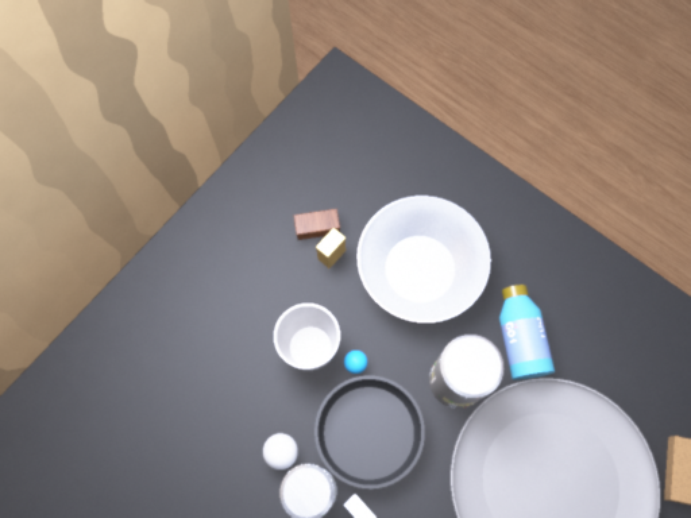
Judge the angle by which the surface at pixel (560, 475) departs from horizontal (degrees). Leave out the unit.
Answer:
0
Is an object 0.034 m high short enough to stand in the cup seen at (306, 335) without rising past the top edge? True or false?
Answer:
True.
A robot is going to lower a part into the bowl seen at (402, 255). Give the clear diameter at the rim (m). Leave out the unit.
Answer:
0.155
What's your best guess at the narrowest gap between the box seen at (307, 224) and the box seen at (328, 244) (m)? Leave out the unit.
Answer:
0.009
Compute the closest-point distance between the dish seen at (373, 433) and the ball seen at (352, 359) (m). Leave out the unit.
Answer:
0.008
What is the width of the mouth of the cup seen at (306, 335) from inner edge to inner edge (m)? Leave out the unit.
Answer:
0.070
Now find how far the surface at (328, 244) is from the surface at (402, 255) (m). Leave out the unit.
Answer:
0.104
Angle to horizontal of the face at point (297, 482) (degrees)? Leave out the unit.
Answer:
1
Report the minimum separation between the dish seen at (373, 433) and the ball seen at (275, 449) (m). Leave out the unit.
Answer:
0.023
